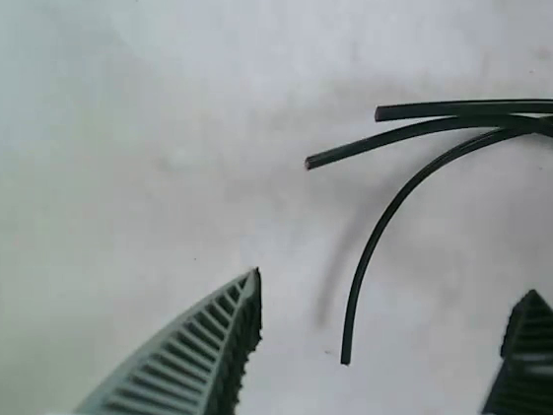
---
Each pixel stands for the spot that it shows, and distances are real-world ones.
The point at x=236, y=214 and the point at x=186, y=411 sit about 8.9 centimeters from each other.
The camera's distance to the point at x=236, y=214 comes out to 16.4 centimeters.
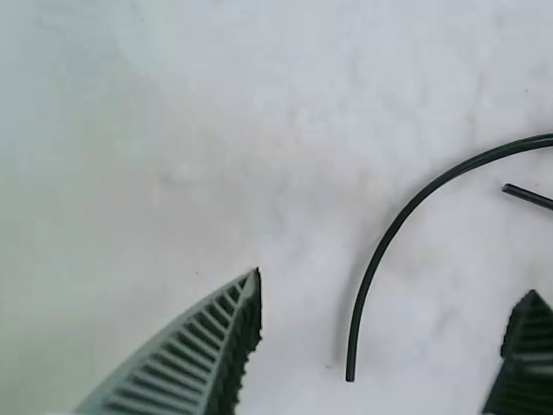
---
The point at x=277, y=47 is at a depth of 16.7 centimeters.
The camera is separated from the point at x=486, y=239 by 15.9 centimeters.
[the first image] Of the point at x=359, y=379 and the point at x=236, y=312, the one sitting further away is the point at x=359, y=379.
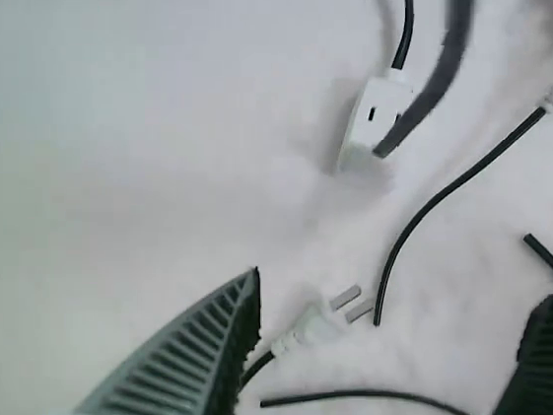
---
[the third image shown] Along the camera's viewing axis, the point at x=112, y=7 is 23.4 centimeters out.
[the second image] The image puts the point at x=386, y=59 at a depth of 16.4 centimeters.
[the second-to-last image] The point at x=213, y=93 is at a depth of 16.9 centimeters.
